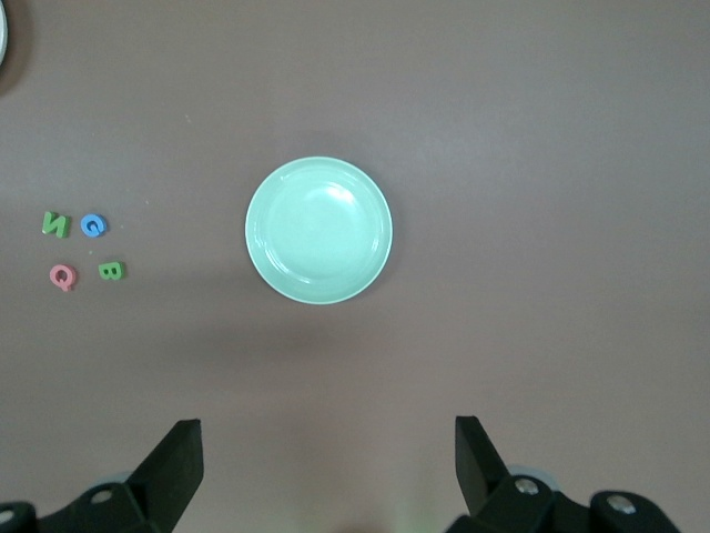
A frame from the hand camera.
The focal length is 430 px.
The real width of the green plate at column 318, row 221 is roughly 197 millimeters.
